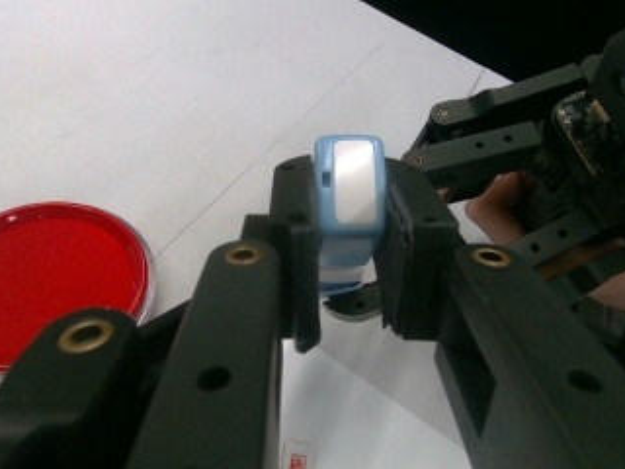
1. How far is the surface at <176, 227> from where the picture was taken in metres? Format: JSON
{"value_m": 0.214}
2. what is distance of the surface at <522, 186> to the camera
Use metres. Format: JSON
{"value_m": 0.191}
3. What's the camera's distance to the surface at <463, 184> in metres? Format: JSON
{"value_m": 0.171}
4. Which is at less depth: the surface at <608, 256> or the surface at <333, 253>? Format: JSON
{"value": "surface at <333, 253>"}
5. How much farther from the viewer is the surface at <278, 45> than the surface at <409, 247> in metres? Format: JSON
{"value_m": 0.252}
6. Q: distance between the surface at <333, 253> and the surface at <278, 45> in metres? Format: JSON
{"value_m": 0.280}
7. How far are the surface at <463, 184> and the surface at <176, 227> from each other in metres? Format: JSON
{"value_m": 0.138}
